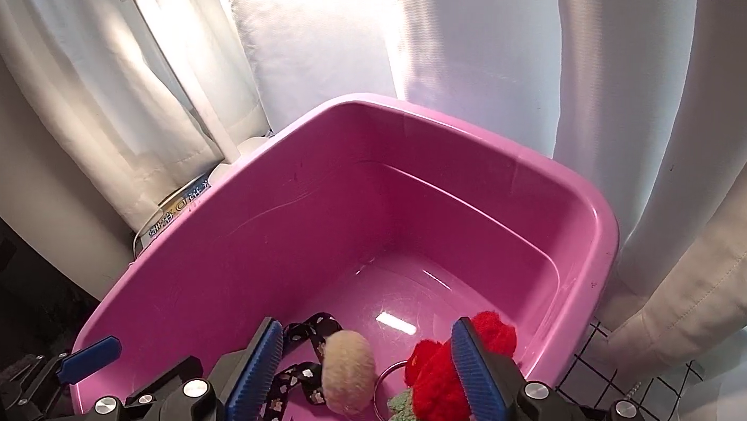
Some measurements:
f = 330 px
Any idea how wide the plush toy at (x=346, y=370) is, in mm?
46 millimeters
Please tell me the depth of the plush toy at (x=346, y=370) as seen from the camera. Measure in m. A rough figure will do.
0.25 meters
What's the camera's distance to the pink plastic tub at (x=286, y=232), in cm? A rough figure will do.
29 centimeters
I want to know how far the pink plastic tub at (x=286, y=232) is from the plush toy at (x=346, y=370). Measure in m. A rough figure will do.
0.13 meters
